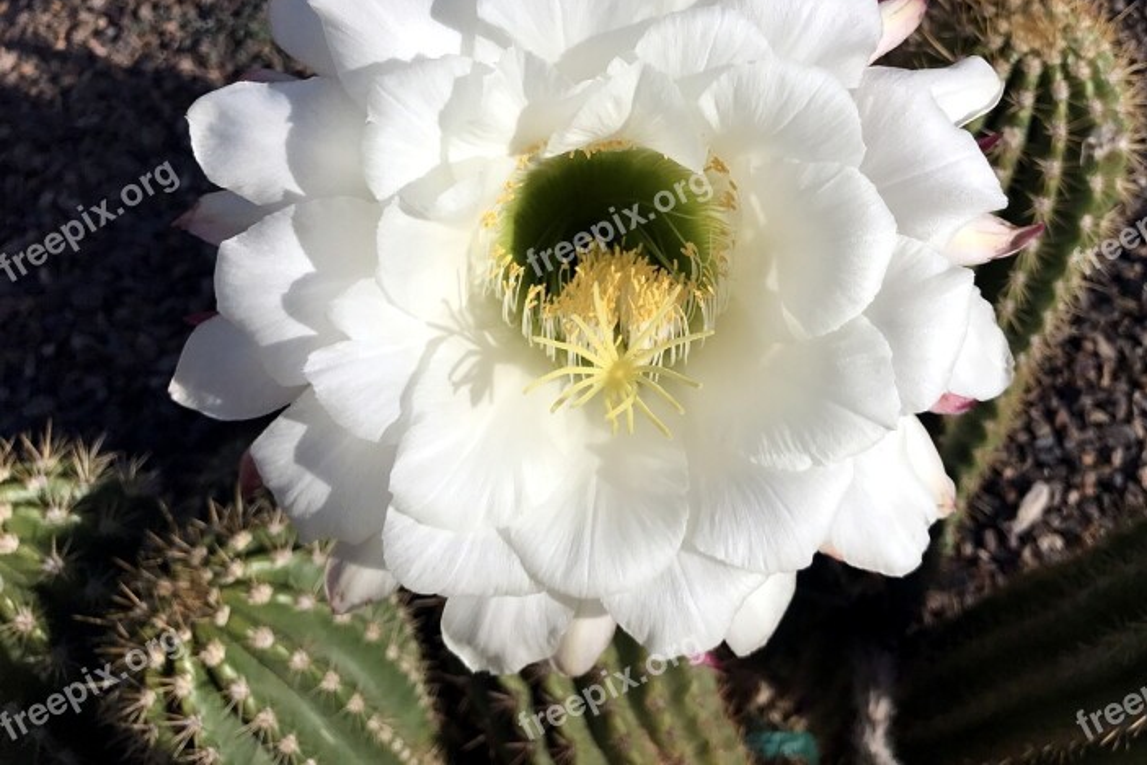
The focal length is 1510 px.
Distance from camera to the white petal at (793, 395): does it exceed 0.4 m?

No.

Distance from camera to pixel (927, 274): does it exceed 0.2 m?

Yes.

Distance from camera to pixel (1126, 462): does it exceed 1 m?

No.

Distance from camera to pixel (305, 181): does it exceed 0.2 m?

Yes.

